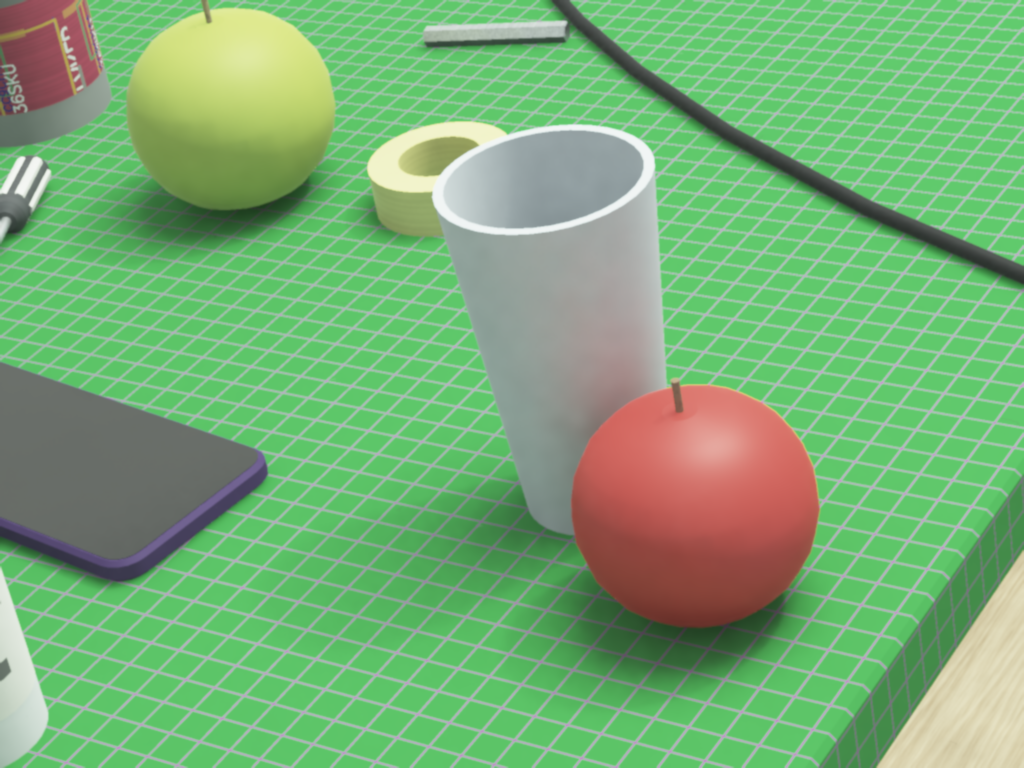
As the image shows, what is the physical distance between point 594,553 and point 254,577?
0.130 metres

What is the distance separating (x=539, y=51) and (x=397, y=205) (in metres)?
0.153

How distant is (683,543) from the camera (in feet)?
2.396

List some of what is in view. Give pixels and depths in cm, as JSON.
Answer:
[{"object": "screwdriver", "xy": [22, 193], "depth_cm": 105.3}]

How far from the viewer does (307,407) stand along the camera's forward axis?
90.8 centimetres

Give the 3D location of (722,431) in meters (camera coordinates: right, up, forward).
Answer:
(0.058, -0.013, 0.739)

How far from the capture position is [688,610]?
0.743 m

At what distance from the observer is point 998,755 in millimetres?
1872

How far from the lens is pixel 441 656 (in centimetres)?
77.8

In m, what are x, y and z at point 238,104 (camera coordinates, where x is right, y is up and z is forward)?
(-0.102, 0.104, 0.992)

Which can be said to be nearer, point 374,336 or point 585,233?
point 585,233

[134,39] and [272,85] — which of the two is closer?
[272,85]

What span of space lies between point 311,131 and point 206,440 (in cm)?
17.2

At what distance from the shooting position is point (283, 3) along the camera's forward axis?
120.6 cm

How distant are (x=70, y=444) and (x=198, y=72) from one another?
170 mm

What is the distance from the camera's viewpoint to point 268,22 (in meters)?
1.015

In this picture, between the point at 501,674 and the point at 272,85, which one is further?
the point at 272,85

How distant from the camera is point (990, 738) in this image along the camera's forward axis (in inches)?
74.33
